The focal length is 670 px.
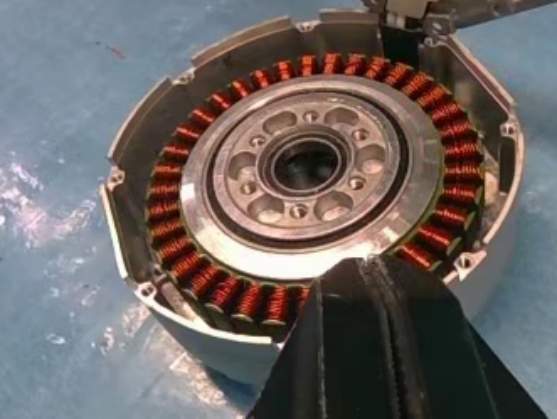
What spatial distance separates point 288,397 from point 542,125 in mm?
139

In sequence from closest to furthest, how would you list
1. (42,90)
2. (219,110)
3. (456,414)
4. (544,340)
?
1. (456,414)
2. (544,340)
3. (219,110)
4. (42,90)

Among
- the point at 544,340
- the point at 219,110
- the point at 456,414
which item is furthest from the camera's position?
the point at 219,110

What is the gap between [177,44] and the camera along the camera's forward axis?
24.2 cm

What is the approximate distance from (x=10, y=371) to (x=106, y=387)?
3.1 centimetres

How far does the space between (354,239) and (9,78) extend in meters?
0.175

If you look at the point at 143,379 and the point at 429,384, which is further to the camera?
the point at 143,379

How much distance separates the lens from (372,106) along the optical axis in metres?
0.161

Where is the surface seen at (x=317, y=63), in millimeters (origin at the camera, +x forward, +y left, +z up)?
(181, -11, 40)

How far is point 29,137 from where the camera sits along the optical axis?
0.232m

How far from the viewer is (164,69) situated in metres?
0.236

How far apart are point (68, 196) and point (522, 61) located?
14.5 cm

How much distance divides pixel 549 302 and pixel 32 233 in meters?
0.149

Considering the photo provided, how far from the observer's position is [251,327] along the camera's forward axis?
0.140 m

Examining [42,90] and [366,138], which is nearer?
[366,138]

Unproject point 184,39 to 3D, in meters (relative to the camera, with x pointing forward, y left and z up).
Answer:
(0.242, 0.034, 0.062)

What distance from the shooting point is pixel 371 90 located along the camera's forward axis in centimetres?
16.6

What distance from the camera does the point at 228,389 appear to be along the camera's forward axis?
161mm

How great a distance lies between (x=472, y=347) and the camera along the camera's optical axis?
0.075 m

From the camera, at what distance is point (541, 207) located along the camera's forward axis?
167 mm

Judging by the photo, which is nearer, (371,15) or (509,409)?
(509,409)

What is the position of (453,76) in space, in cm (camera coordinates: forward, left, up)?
(16.6, -4.4, 3.4)
